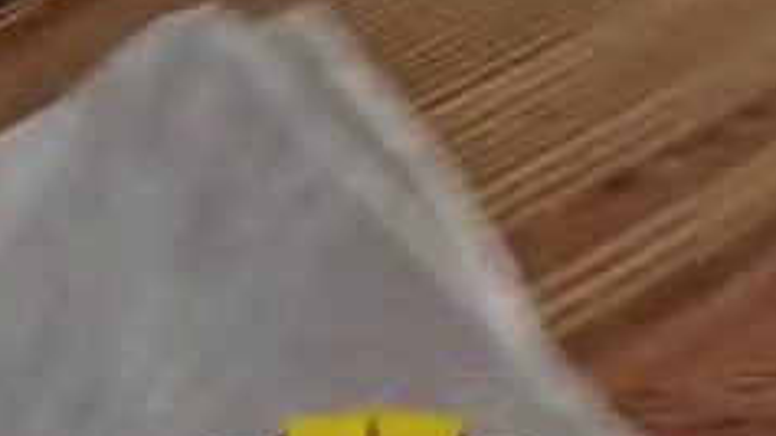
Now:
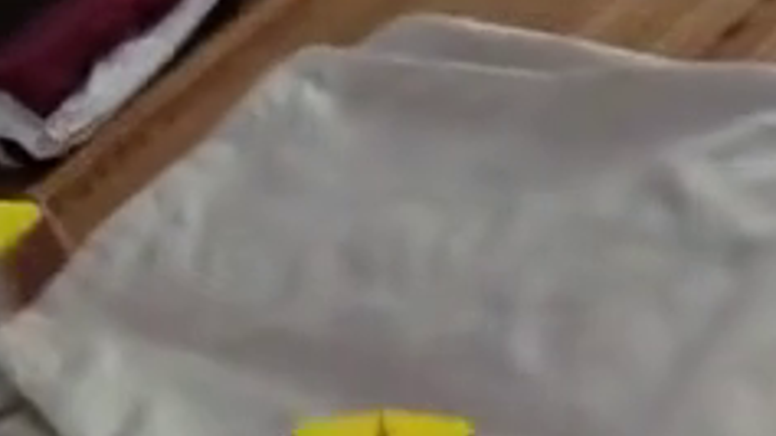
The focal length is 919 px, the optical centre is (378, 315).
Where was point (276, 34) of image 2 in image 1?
out of view
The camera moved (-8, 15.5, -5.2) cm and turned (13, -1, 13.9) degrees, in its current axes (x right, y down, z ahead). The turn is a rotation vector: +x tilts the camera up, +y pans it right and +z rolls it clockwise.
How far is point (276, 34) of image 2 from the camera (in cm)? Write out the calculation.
In image 1: out of view, so can't triangulate
Depth by eye ≈ 79.4 cm
